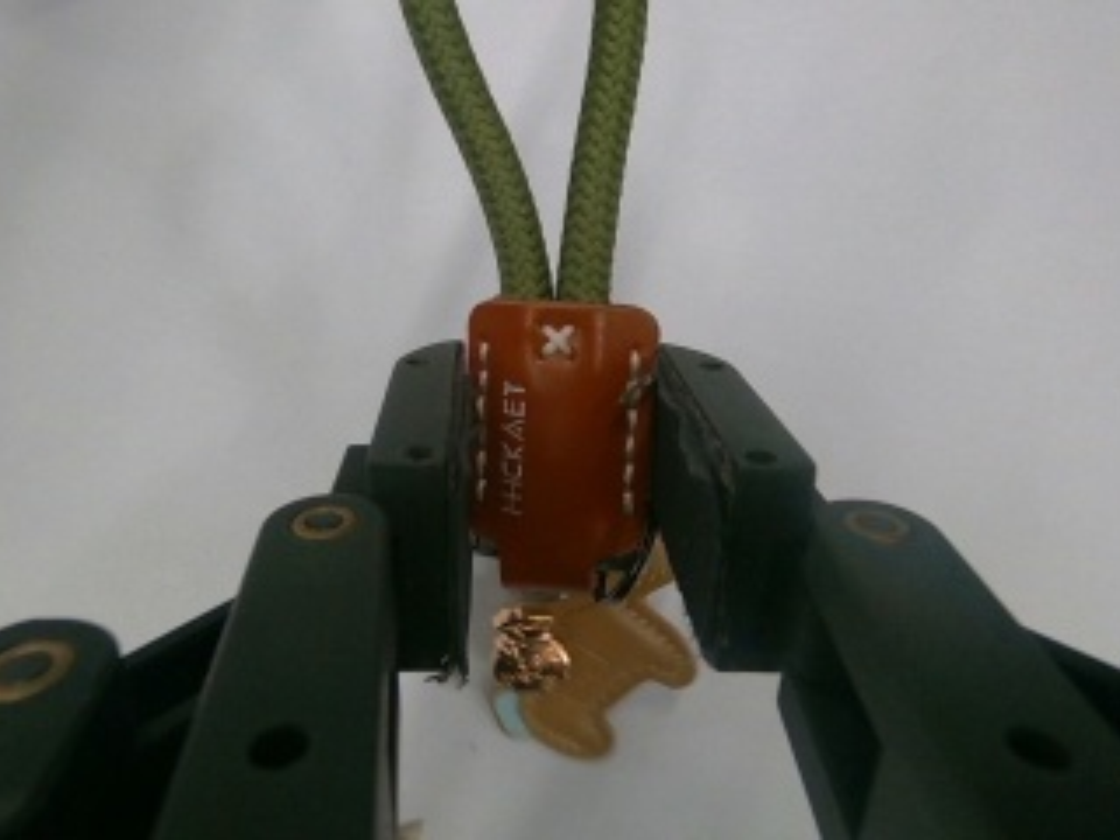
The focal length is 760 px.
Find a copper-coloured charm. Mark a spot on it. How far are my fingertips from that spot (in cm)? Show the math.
Where the fingertips would meet: at (544, 387), depth ≈ 10.8 cm
Copper-coloured charm: at (533, 659), depth ≈ 15.9 cm
Ahead = object depth - fingertip depth = 15.9 - 10.8 = 5.1 cm
Right of the fingertips ≈ 0.0 cm
Down from the fingertips ≈ 5.5 cm
Straight-line distance = sqrt(ahead^2 + right^2 + down^2) = sqrt(5.1^2 + 0.0^2 + 5.5^2) = 7.5 cm
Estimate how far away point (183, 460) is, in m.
0.159
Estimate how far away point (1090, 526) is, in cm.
18.2
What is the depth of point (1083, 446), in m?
0.182
